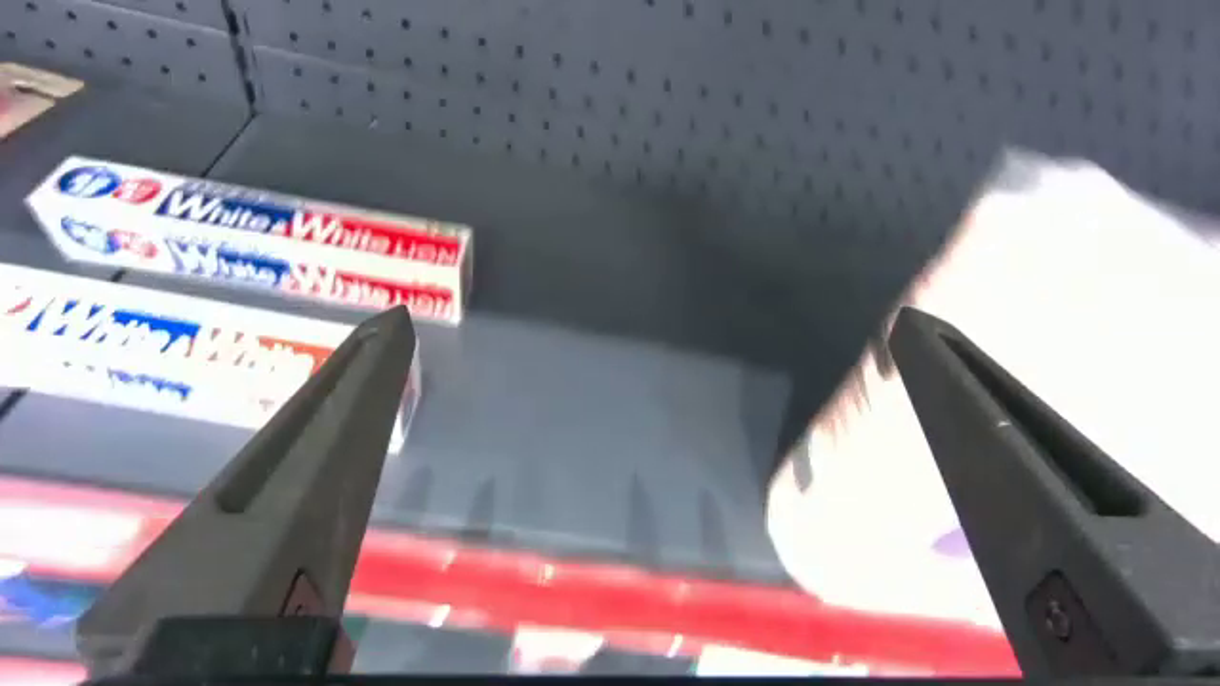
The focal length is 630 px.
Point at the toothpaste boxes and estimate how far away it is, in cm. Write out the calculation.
Pixel: (267, 241)
Edges: (239, 285), (256, 189)
Size in pixels = √((256 - 239)² + (285 - 189)²) = 97 px
Actual size ≈ 5.4 cm
Distance = focal length × actual size / size in pixels = 630 × 5.4 / 97 = 35.1 cm
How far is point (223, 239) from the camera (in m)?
0.339
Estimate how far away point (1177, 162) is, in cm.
49.3
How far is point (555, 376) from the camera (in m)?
0.355
